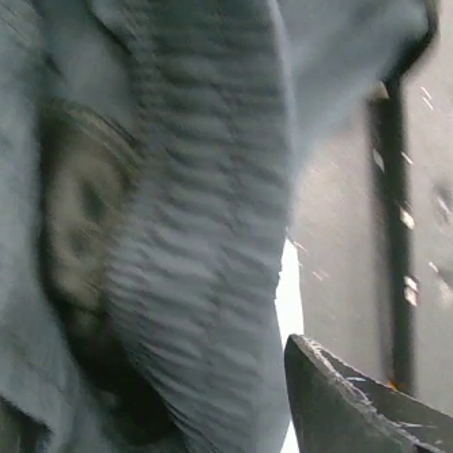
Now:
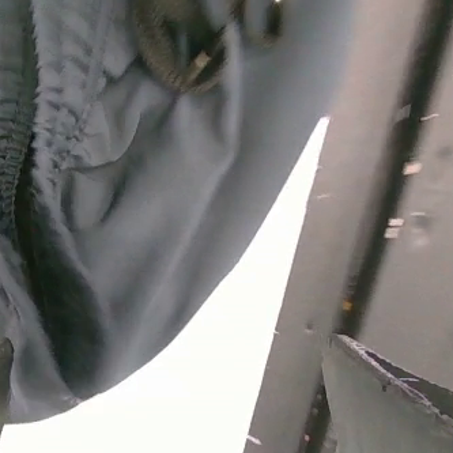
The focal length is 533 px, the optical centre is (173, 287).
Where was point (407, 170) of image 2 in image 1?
[404, 222]
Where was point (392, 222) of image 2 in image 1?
[408, 282]
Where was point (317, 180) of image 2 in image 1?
[304, 257]
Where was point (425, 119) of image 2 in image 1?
[404, 160]
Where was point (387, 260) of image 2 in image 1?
[417, 328]
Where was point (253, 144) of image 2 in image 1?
hidden
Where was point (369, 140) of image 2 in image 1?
[351, 198]
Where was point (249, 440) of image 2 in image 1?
out of view
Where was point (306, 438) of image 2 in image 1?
out of view
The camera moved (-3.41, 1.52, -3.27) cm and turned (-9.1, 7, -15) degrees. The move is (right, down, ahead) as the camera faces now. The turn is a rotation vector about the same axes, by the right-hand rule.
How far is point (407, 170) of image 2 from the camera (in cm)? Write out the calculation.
In image 1: (404, 222)
Lens distortion: small
Corrected for the turn = (404, 222) rotated by (9.1, -7, 15) degrees = (354, 193)
Shift in x = 354 - 407 = -53 px
Pixels from centre = 354 - 173 = 181 px
Depth = (focal length * move right - pixels from centre * move ahead) / shift = (533 * (-3.41) - 181 * (-3.27)) / (-53) = (-1817.53 - (-591.87)) / (-53) = -1225.66 / (-53) = 23.1 cm
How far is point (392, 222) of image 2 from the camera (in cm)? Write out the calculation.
In image 1: (408, 282)
Lens distortion: small
Corrected for the turn = (408, 282) rotated by (9.1, -7, 15) degrees = (340, 250)
Shift in x = 340 - 392 = -52 px
Pixels from centre = 340 - 173 = 167 px
Depth = (focal length * move right - pixels from centre * move ahead) / shift = (533 * (-3.41) - 167 * (-3.27)) / (-52) = (-1817.53 - (-546.09)) / (-52) = -1271.44 / (-52) = 24.5 cm
